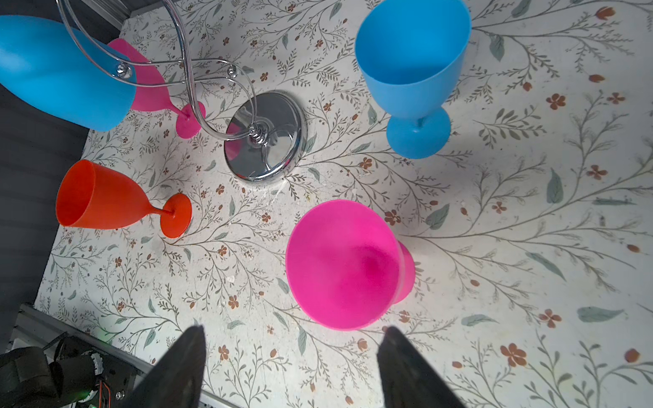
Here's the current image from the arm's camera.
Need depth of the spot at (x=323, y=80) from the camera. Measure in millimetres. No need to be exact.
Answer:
436
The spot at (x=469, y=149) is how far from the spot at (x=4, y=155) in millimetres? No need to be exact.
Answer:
877
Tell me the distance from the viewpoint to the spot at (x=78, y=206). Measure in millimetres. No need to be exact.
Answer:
356
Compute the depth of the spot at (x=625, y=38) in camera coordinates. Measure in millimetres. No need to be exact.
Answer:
321
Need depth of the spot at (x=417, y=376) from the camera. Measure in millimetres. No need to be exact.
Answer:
76
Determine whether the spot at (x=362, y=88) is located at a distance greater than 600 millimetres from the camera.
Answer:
Nope.
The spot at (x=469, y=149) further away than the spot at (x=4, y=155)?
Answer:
Nope.
